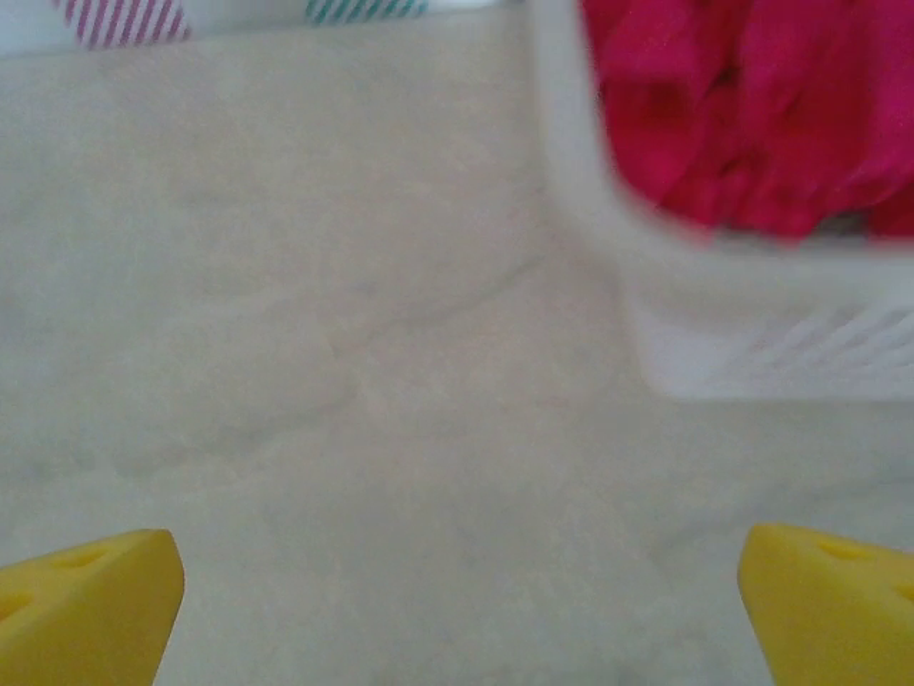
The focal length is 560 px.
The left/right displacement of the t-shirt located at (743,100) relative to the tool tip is 0.10 meters to the right.
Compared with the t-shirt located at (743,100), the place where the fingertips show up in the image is lower.
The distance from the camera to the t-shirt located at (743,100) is 0.19 meters.
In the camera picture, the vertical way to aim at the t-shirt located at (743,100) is up.
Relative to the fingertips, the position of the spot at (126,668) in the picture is lower.
